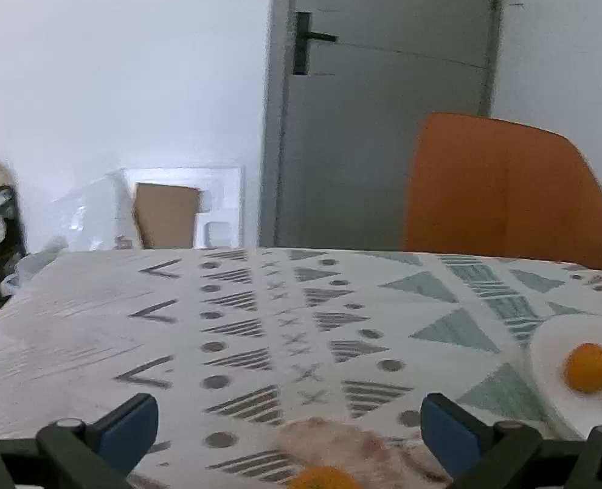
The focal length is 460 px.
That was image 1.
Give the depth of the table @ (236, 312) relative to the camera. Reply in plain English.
Roughly 0.39 m from the viewpoint.
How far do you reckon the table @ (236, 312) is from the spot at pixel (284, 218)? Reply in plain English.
I'd say 1.41 m.
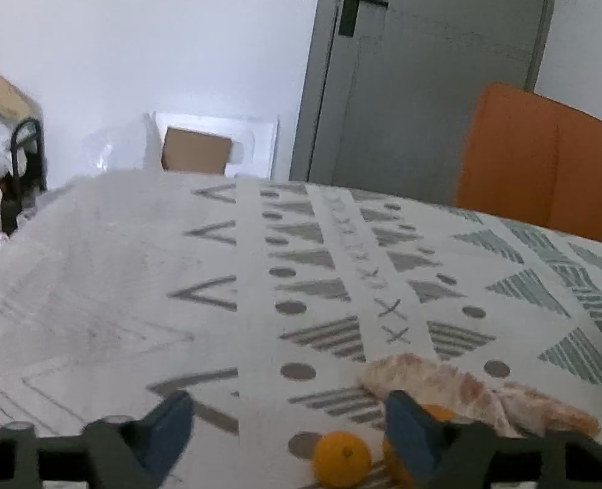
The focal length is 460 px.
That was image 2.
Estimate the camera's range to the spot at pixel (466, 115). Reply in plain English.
Its depth is about 1.65 m.
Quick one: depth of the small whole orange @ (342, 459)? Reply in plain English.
Approximately 0.17 m.
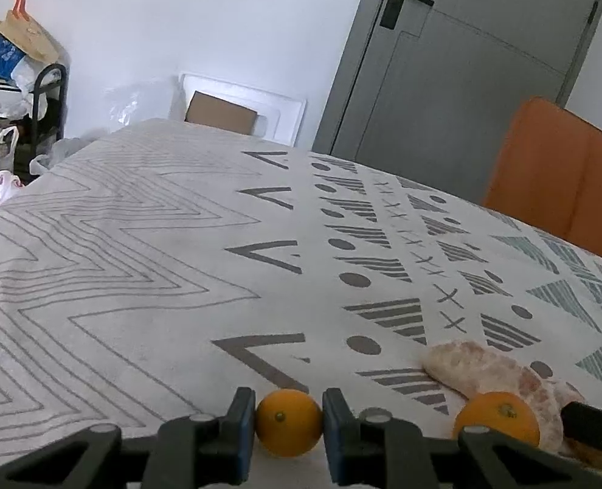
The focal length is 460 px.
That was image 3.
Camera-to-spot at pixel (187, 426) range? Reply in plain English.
The depth is 0.09 m.
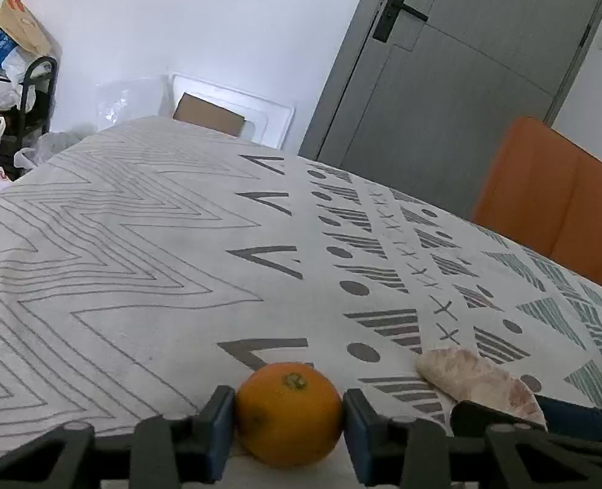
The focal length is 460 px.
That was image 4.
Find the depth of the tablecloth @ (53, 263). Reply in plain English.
0.20 m.
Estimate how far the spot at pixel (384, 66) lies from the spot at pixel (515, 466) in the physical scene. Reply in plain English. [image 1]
That's roughly 1.72 m.
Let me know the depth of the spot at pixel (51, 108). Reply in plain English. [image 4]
Estimated at 1.57 m.
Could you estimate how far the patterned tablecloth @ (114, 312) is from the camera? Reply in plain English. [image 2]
Depth: 0.25 m.
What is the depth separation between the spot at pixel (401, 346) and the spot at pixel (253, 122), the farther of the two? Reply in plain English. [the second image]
Depth difference is 1.36 m.
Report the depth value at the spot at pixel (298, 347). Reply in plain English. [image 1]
0.34 m or so.
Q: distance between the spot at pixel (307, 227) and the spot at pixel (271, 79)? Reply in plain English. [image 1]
Close to 0.60 m.
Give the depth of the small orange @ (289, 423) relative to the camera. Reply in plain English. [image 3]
Roughly 0.13 m from the viewpoint.
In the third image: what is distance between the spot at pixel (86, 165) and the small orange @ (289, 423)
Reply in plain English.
Around 0.27 m.
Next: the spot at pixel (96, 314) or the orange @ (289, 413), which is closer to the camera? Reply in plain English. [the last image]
The orange @ (289, 413).
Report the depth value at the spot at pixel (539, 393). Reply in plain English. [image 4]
Around 0.26 m.
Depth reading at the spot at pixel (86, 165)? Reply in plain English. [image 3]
I'd say 0.31 m.
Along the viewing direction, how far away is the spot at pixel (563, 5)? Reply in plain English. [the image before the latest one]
Roughly 1.37 m.
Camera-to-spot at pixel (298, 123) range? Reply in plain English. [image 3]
Its depth is about 1.64 m.
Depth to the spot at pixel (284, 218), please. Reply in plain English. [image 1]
1.79 m.
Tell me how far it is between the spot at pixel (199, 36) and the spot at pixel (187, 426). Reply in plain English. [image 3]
Just about 1.66 m.
